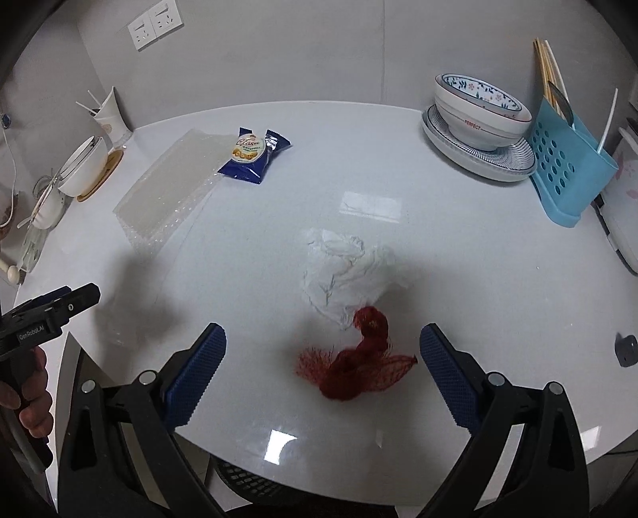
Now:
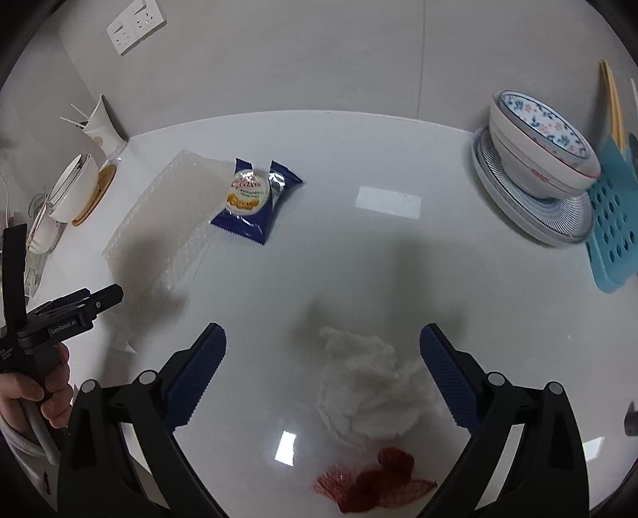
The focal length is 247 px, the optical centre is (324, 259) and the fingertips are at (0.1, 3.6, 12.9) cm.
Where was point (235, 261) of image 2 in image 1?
[236, 197]
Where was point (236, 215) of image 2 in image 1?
[239, 163]
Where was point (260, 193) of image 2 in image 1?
[258, 148]
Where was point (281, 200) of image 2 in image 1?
[273, 156]
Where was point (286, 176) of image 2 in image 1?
[279, 139]
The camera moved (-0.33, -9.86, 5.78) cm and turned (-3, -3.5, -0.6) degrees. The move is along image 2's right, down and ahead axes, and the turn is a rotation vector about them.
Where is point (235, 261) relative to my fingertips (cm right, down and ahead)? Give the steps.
Same point in image 1: (236, 197)
Lens distortion: too large to triangulate
Depth by eye: about 23.9 cm
Right of the camera: about -9.0 cm
Down from the camera: about 0.2 cm
Offset = (right, down, depth) - fingertips = (-9.0, 0.2, 23.9) - (0.1, 3.6, 12.9) = (-9.1, -3.4, 11.0) cm
Is that point where the fingertips would close? no
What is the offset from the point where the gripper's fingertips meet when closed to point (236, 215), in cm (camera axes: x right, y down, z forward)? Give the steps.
Same point in image 1: (239, 163)
Lens distortion: too large to triangulate
Depth by eye: about 23.7 cm
Right of the camera: about -8.9 cm
Down from the camera: about -4.5 cm
Offset = (right, down, depth) - fingertips = (-8.9, -4.5, 23.7) - (0.1, 3.6, 12.9) = (-9.0, -8.1, 10.8) cm
Is that point where the fingertips would close? no
